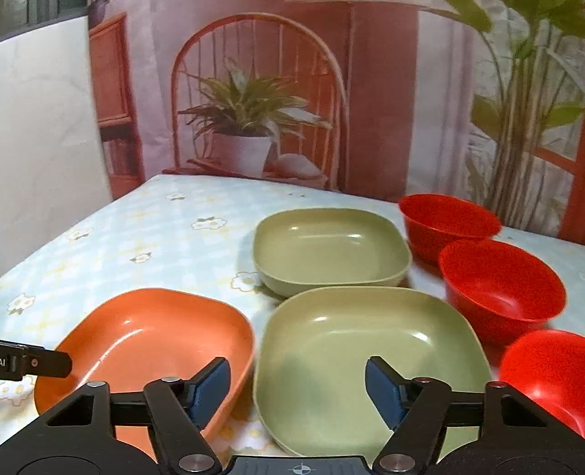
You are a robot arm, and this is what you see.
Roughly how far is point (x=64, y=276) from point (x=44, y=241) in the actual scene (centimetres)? 84
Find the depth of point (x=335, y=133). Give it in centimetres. 60
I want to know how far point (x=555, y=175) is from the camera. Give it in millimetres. 425
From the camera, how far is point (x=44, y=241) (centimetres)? 96
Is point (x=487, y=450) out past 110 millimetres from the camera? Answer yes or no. no
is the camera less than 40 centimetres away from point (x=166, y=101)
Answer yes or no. no
